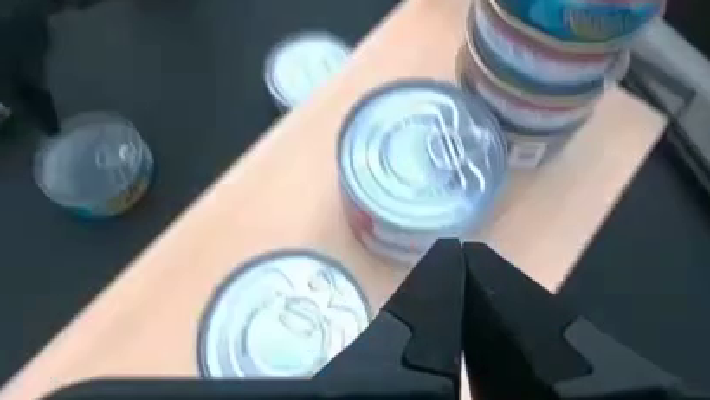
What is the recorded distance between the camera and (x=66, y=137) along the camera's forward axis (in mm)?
494

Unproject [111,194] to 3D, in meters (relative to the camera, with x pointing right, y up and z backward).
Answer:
(-0.196, 0.005, -0.475)

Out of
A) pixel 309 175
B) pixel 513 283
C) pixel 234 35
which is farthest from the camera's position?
pixel 234 35

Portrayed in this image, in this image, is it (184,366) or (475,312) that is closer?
(475,312)

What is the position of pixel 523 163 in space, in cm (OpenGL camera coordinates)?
(10.2, 2.2, -32.7)

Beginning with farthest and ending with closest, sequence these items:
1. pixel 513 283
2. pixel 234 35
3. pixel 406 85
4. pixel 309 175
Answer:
pixel 234 35 > pixel 309 175 > pixel 406 85 > pixel 513 283

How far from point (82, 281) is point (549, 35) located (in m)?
0.42

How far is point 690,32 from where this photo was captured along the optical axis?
1452 mm

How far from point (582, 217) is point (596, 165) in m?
0.04

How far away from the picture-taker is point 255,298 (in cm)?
25.4

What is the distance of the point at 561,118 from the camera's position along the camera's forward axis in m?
0.28

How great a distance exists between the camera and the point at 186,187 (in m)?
0.51

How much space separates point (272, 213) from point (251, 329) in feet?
0.33

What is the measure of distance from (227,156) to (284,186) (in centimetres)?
19.3

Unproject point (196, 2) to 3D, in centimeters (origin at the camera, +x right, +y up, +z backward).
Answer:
(-16.4, 20.7, -58.9)

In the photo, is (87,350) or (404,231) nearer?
(404,231)

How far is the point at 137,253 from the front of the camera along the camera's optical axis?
48.8 centimetres

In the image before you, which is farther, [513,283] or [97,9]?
[97,9]

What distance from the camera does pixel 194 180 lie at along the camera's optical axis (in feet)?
1.68

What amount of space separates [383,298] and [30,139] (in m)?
0.40

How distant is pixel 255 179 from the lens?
1.132ft

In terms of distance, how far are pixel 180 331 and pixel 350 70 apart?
0.19 meters

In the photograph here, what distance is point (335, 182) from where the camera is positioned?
34.0 cm
